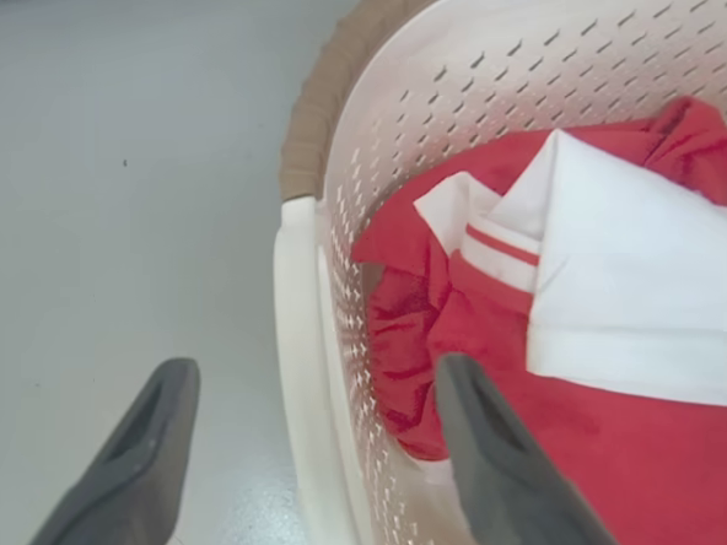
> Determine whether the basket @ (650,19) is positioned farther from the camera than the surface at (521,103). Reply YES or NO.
NO.
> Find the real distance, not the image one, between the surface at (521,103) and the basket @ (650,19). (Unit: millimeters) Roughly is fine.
Looks like 47 mm.
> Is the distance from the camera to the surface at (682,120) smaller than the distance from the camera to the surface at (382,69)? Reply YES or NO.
NO.
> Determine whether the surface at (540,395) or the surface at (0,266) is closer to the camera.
The surface at (540,395), it seems.
